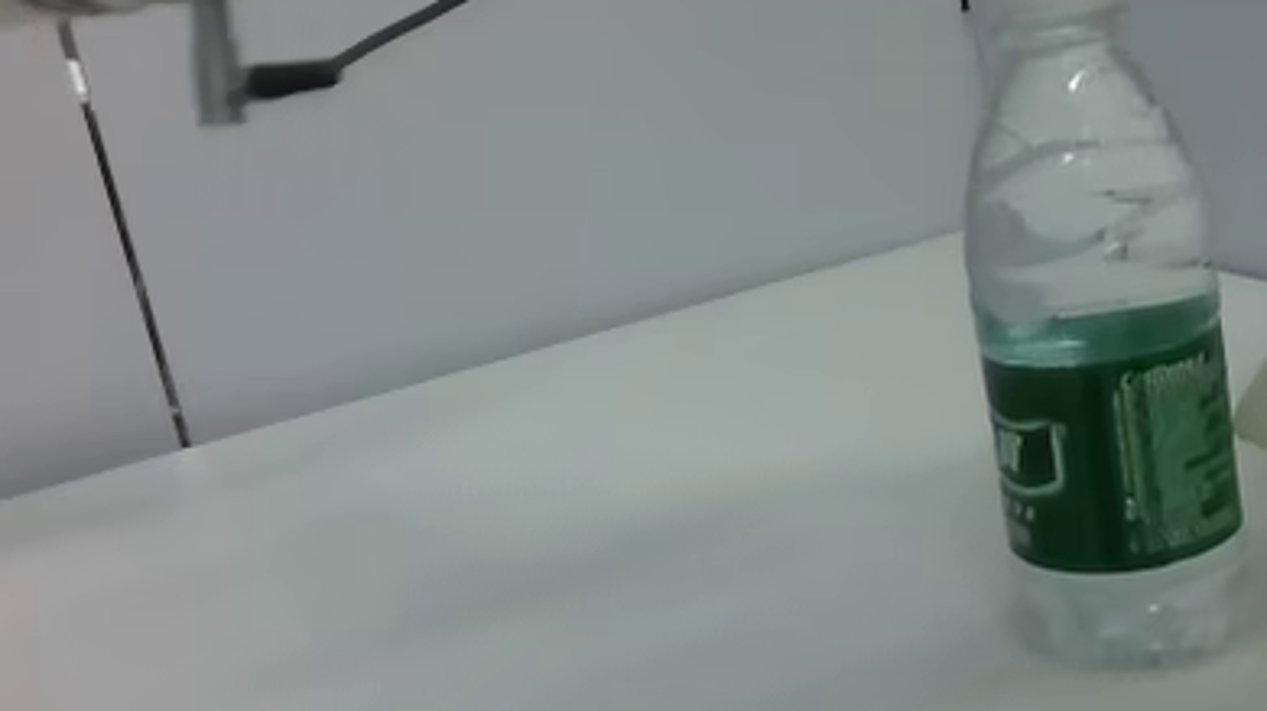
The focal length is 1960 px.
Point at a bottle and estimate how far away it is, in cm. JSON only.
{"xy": [1096, 297], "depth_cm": 45.9}
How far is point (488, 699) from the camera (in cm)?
54.0
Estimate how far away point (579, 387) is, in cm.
82.6
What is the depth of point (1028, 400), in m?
0.472
